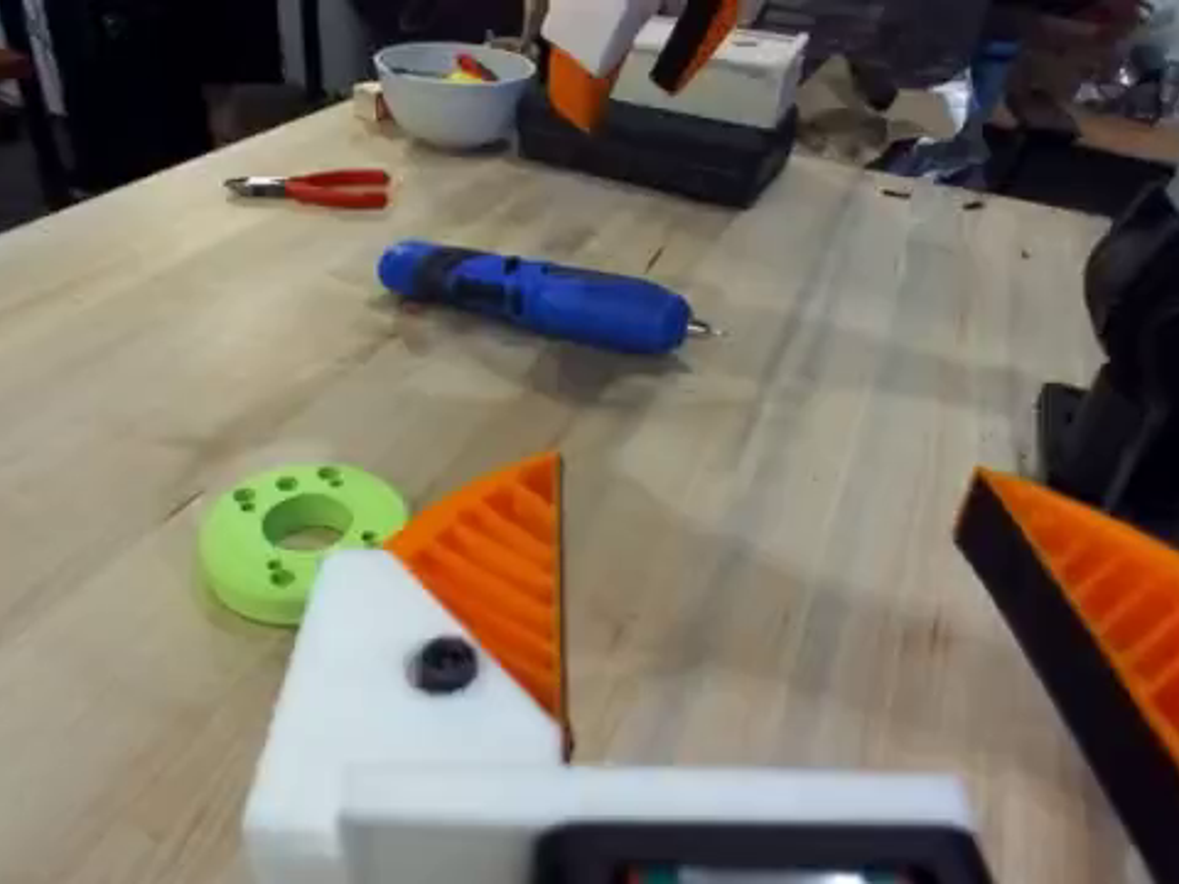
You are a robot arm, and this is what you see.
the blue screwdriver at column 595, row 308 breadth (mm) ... 43
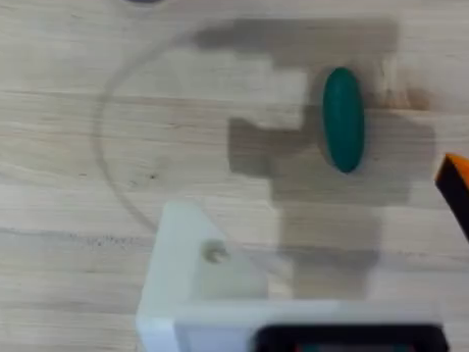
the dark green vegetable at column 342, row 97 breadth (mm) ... 33
